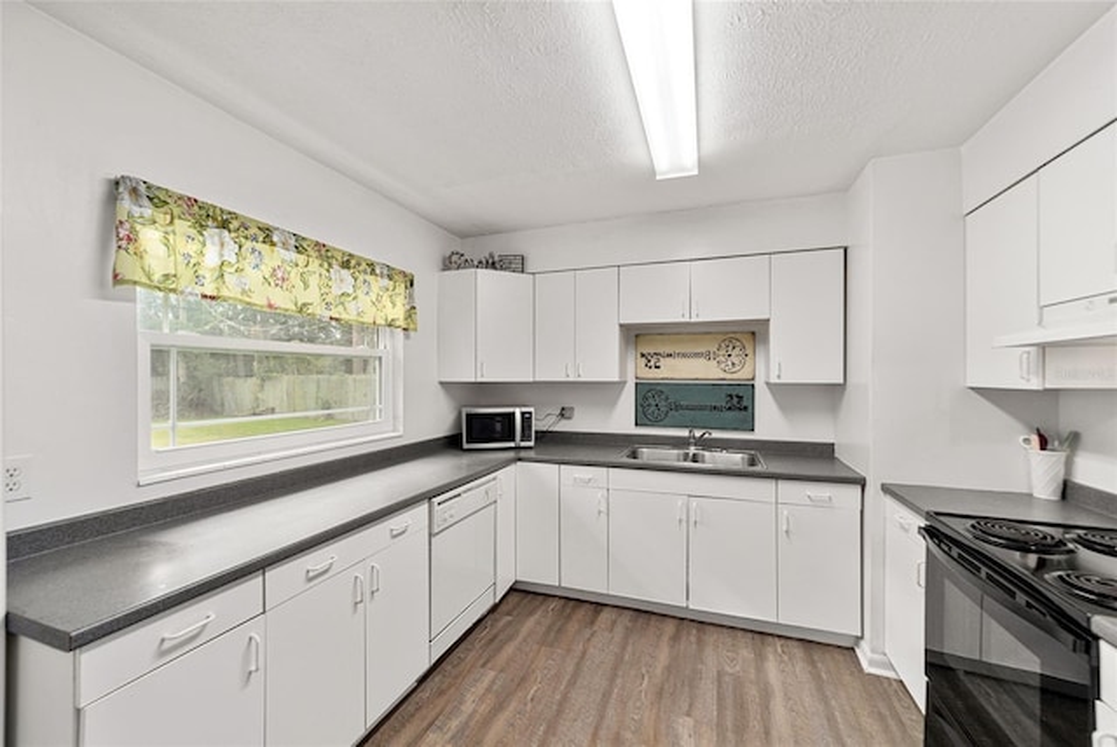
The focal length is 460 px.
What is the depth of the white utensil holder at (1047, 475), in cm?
186.9
